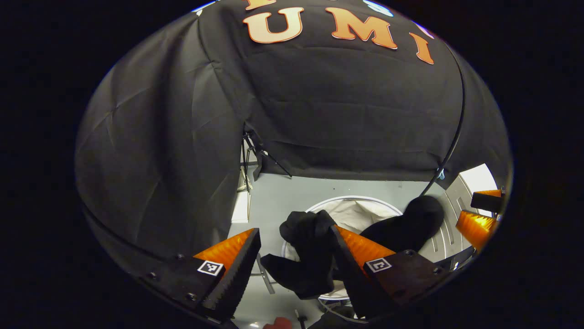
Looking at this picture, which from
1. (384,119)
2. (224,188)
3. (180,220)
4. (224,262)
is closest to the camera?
(224,262)

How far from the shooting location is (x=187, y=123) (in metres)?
0.539

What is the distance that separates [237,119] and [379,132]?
839 mm

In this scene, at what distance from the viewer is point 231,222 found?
0.824 m

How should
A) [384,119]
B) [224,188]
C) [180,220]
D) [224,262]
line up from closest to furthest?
[224,262]
[180,220]
[384,119]
[224,188]

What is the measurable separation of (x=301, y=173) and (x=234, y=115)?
0.588 meters

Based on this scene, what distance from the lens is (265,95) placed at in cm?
68.5

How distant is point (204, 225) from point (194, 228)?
7.5 cm

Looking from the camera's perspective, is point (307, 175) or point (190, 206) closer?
point (190, 206)

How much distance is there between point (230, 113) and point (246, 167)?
389 mm

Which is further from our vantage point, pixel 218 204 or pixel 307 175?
pixel 307 175

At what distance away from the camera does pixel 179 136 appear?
0.512 metres

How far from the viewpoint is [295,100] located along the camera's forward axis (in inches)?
26.78

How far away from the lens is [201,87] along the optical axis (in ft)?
1.754

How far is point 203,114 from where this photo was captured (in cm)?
60.3

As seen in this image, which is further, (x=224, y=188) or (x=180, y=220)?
(x=224, y=188)

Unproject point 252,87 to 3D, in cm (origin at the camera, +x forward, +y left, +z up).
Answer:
(67.0, 21.3, 49.4)

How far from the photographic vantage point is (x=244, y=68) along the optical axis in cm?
58.7

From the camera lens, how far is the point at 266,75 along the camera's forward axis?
1.978 feet

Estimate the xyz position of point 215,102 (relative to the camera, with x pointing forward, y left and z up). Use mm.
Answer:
(629, 407, 396)

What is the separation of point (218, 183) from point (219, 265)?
0.780 metres

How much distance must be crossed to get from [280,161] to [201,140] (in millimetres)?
494

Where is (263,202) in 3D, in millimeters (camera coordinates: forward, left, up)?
(832, 166, -236)
